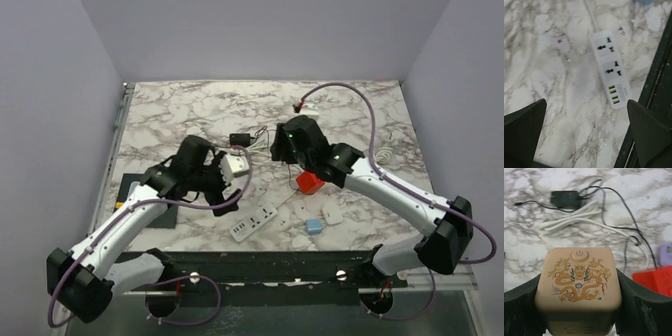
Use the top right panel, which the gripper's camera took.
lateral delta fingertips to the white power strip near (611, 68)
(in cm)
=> Roughly 4.7 cm right.
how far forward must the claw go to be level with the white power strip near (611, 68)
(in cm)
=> 14.3 cm from the fingertips.
